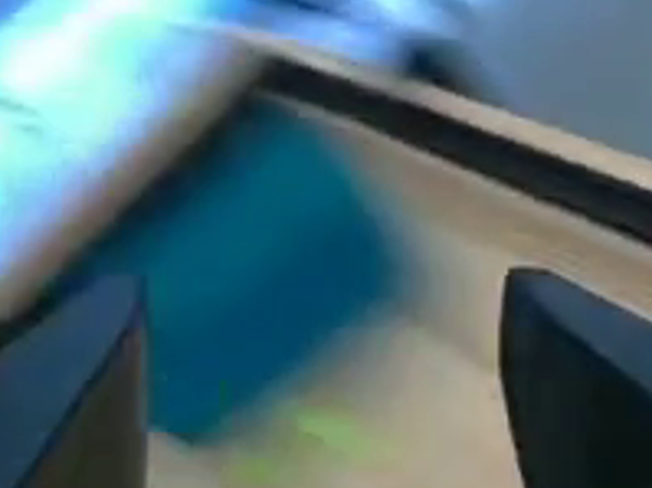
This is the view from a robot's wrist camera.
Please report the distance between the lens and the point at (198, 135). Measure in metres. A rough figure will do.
Close to 0.82 m.
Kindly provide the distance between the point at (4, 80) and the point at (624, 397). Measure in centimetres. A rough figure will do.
approx 338 cm
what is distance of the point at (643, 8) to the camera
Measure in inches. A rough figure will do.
About 80 in.
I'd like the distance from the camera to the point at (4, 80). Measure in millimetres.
It's about 3254 mm away.
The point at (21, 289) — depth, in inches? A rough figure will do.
It's about 32 in away.
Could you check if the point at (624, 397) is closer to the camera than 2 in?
no
